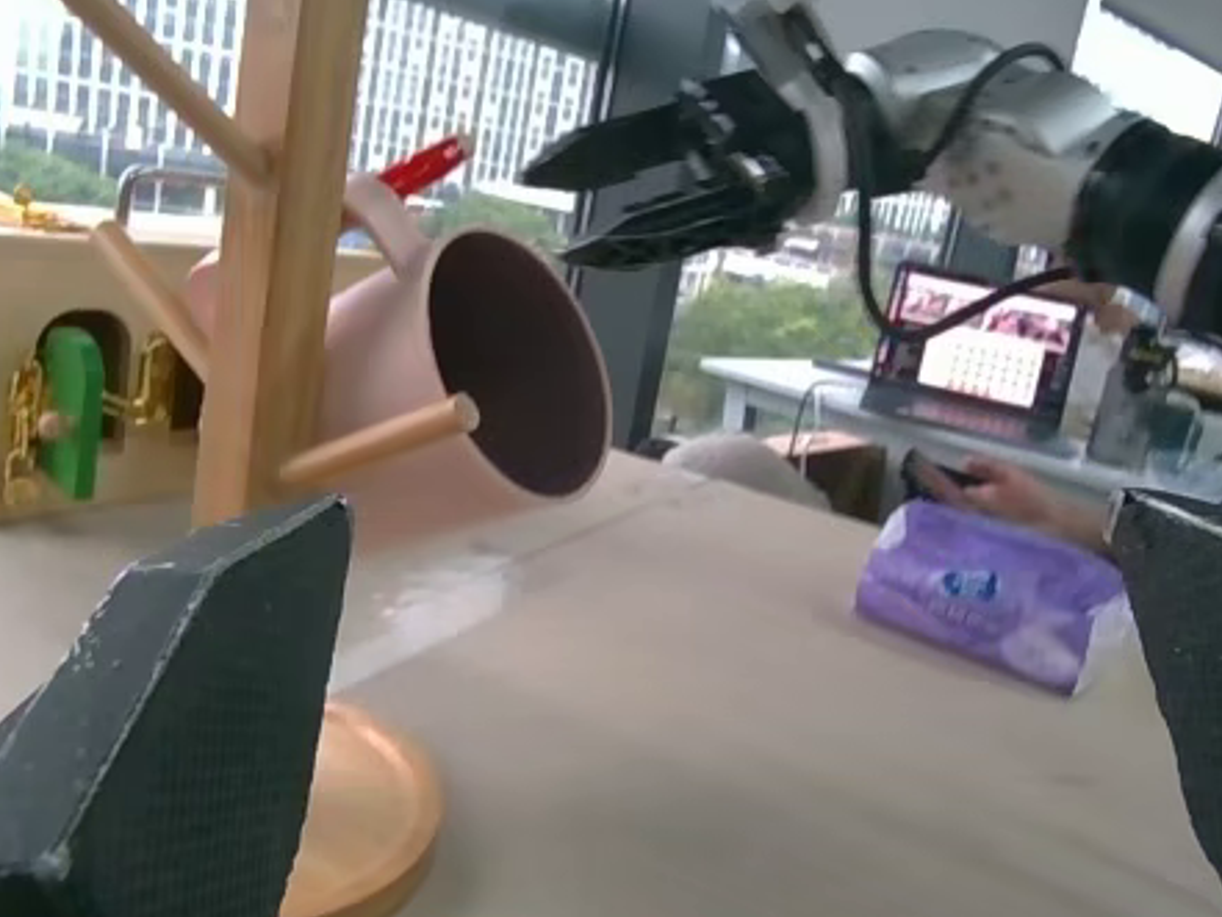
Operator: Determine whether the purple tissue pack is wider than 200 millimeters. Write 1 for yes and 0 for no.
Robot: 0
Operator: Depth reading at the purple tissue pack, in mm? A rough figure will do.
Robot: About 554 millimeters.
